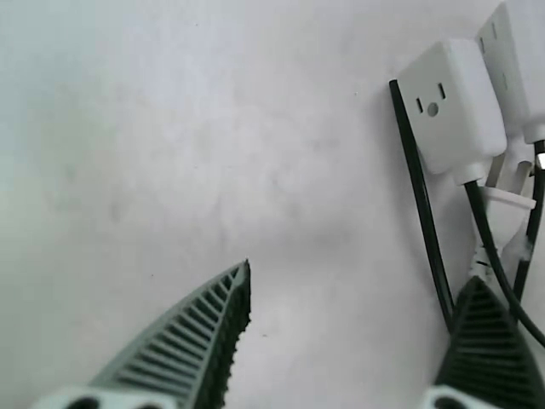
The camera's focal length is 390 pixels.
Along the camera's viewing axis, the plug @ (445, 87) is 0.138m out.
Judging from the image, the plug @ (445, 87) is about 0.051m long.
